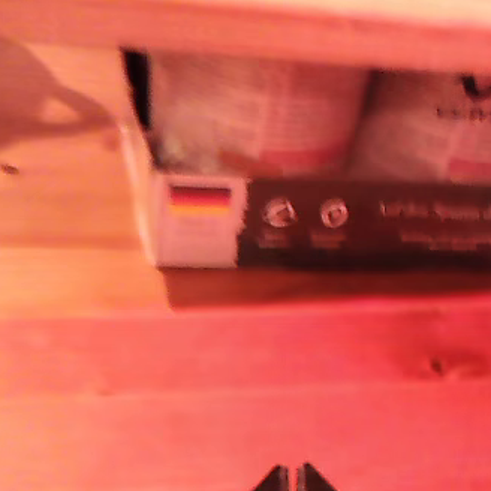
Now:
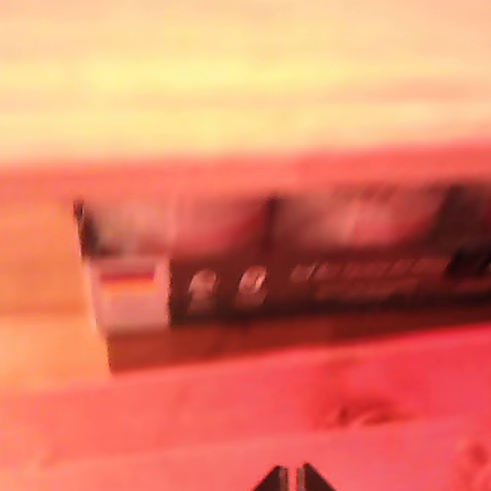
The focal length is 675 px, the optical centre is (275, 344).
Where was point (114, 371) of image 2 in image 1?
[174, 305]
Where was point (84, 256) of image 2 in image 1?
[153, 165]
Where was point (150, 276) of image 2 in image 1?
[223, 196]
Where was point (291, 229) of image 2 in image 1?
[381, 156]
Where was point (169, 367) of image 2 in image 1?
[236, 306]
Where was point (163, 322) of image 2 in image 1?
[230, 259]
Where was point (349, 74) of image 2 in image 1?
out of view
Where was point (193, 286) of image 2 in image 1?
[268, 215]
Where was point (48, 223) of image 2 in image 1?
[93, 161]
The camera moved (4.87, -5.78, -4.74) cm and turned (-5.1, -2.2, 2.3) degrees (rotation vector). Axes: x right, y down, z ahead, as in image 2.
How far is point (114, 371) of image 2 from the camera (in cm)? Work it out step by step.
In image 1: (174, 305)
Lens distortion: small
Without the rotation = (174, 305) rotated by (5.1, 2.2, -2.3) degrees = (197, 248)
Disparity in y = 248 − 371 = -123 px
Pixels from centre = 248 − 344 = -96 px
Depth = (focal length × move down − pixels from centre × move ahead) / disparity = (675 × (-5.78) − (-96) × (-4.74)) / (-123) = (-3901.5 − 455.04) / (-123) = -4356.54 / (-123) = 35.4 cm
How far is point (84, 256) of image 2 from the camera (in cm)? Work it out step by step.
In image 1: (153, 165)
Lens distortion: small
Without the rotation = (153, 165) rotated by (5.1, 2.2, -2.3) degrees = (168, 105)
Disparity in y = 105 − 256 = -151 px
Pixels from centre = 105 − 344 = -239 px
Depth = (focal length × move down − pixels from centre × move ahead) / disparity = (675 × (-5.78) − (-239) × (-4.74)) / (-151) = (-3901.5 − 1132.86) / (-151) = -5034.36 / (-151) = 33.3 cm
